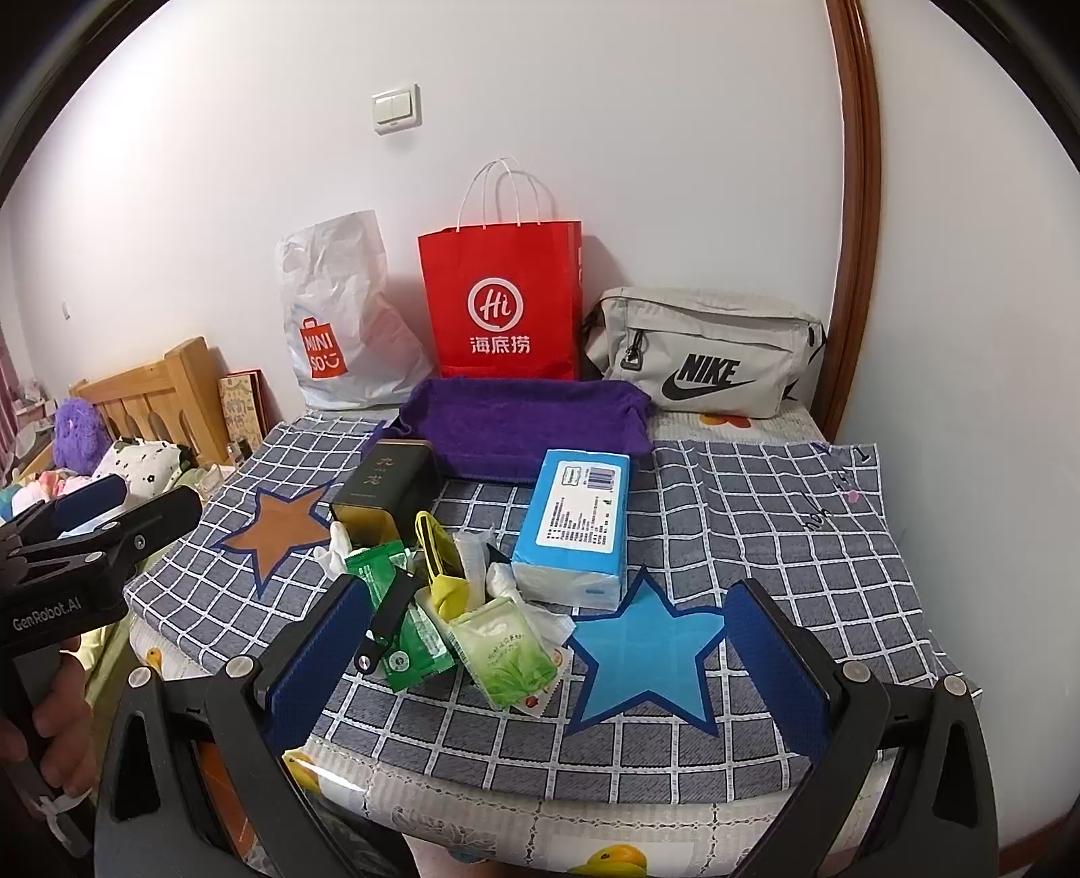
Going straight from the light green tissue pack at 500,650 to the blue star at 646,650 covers 5in.
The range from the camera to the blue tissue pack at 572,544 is 13in.
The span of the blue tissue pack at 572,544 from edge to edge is 4in.
